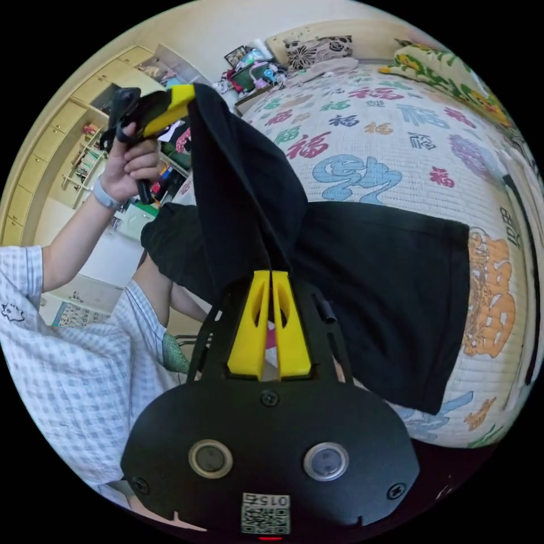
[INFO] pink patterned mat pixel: no pink patterned mat visible
[INFO] depth at the black long pants at <385, 283>: 0.172 meters
[INFO] Distance (point <348, 180>, point <340, 194>): 0.038 meters
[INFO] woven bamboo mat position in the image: not found
[INFO] point <184, 192> vs point <186, 165> closest: point <184, 192>
